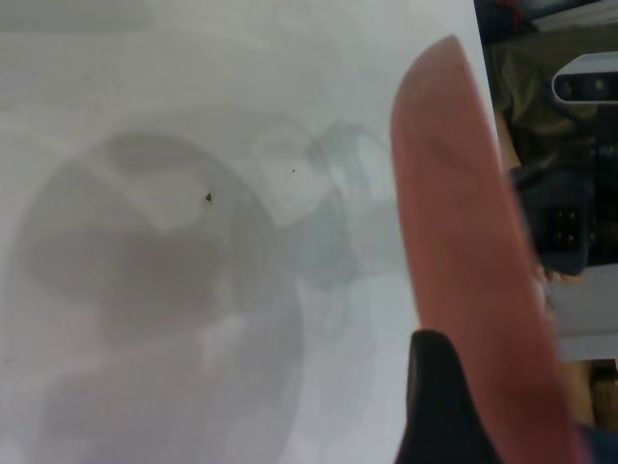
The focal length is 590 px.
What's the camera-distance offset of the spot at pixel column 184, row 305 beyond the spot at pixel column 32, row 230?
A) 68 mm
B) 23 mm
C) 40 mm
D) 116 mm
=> C) 40 mm
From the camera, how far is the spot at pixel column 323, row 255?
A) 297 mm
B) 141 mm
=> A) 297 mm
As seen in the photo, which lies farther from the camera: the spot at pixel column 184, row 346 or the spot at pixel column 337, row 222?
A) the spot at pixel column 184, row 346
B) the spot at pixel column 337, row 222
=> B) the spot at pixel column 337, row 222
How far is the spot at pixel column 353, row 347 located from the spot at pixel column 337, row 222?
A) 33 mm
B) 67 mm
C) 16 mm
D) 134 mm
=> B) 67 mm
